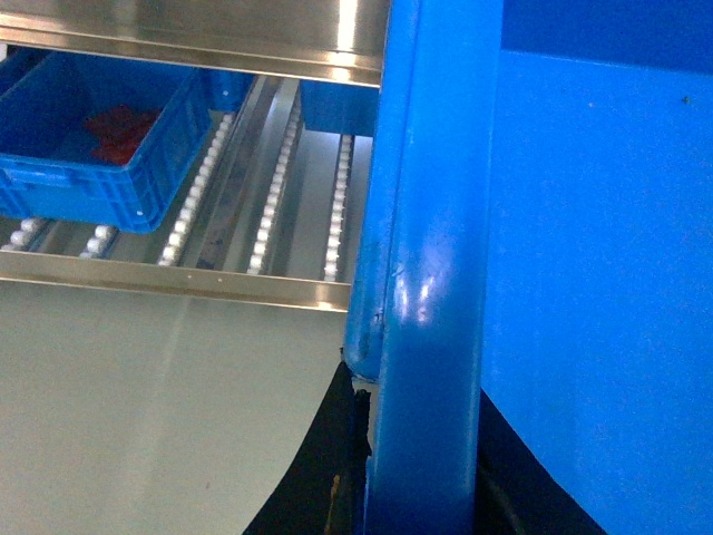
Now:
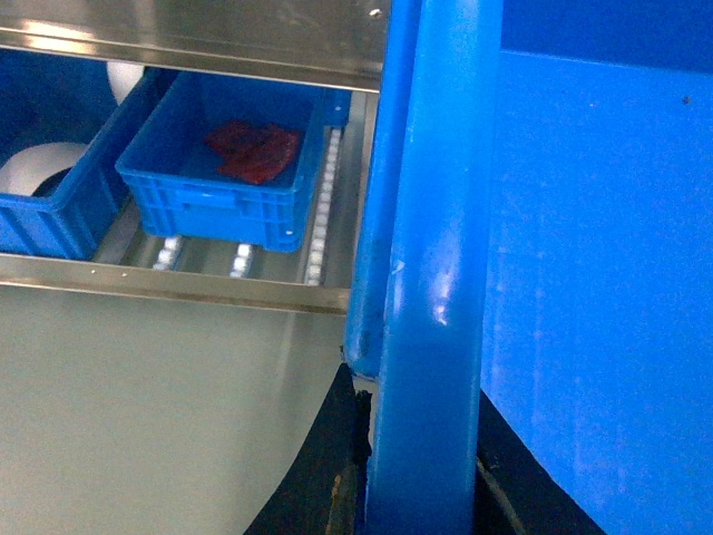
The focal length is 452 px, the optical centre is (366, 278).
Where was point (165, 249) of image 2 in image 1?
[20, 230]
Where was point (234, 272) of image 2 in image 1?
[86, 253]
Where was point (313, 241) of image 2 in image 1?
[176, 223]
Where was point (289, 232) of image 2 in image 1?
[139, 212]
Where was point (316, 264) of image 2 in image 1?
[174, 246]
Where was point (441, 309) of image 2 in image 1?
moved
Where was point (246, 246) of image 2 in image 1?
[104, 228]
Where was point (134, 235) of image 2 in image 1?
out of view
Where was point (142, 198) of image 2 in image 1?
out of view
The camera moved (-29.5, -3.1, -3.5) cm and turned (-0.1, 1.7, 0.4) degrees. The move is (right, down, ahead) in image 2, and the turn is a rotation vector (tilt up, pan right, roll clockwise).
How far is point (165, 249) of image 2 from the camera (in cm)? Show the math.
Match in image 1: (20, 230)
Lens distortion: small
Corrected for the turn = (20, 230) rotated by (0.1, -1.7, -0.4) degrees = (-2, 231)
Disparity in x = -2 - 165 = -167 px
Pixels from centre = -2 - 366 = -368 px
Depth = (focal length · move right - pixels from centre · move ahead) / disparity = (452 · (-29.5) - (-368) · (-3.5)) / (-167) = (-13334 - 1288) / (-167) = -14622 / (-167) = 87.6 cm
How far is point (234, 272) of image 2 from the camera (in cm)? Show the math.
Match in image 1: (86, 253)
Lens distortion: small
Corrected for the turn = (86, 253) rotated by (0.1, -1.7, -0.4) degrees = (67, 254)
Disparity in x = 67 - 234 = -167 px
Pixels from centre = 67 - 366 = -299 px
Depth = (focal length · move right - pixels from centre · move ahead) / disparity = (452 · (-29.5) - (-299) · (-3.5)) / (-167) = (-13334 - 1046.5) / (-167) = -14380.5 / (-167) = 86.1 cm
